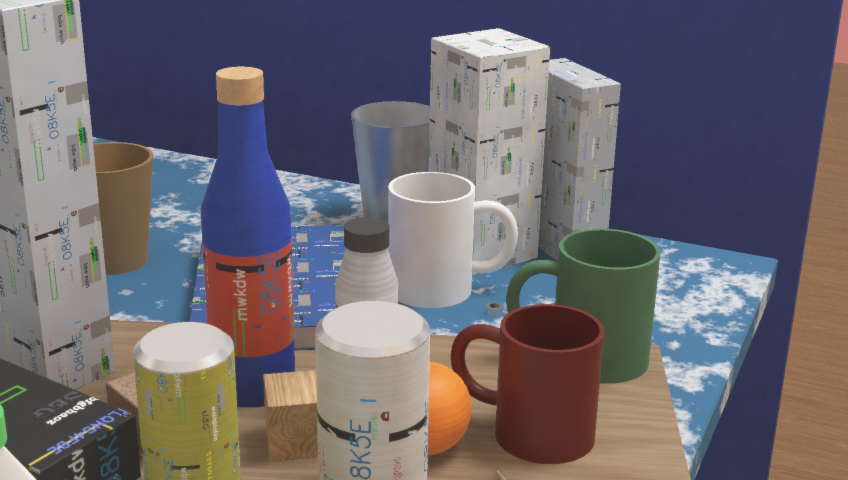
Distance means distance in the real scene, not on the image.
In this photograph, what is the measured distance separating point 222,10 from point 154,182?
9.87 inches

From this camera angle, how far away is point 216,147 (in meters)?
1.45

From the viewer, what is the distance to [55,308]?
2.697ft

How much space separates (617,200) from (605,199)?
22.2 cm

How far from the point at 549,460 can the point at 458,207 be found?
0.25m

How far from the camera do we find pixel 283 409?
2.505 ft

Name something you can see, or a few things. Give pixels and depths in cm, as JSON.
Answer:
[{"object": "bottle", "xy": [248, 240], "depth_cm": 78.8}]

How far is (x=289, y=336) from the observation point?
2.747ft

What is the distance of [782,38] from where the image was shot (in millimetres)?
1133

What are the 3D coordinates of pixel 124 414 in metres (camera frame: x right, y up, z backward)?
(-0.172, -0.100, -0.690)

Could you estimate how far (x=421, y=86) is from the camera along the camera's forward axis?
4.287 feet

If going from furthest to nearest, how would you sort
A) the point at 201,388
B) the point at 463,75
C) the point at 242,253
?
the point at 463,75, the point at 242,253, the point at 201,388

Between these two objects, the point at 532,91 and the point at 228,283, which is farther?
the point at 532,91

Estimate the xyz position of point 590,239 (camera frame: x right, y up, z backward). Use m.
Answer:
(0.125, 0.000, -0.906)

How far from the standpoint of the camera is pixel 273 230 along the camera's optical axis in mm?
794

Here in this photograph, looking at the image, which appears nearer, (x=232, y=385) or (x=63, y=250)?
(x=232, y=385)

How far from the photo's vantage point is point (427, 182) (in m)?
1.01

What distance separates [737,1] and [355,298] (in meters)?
0.55
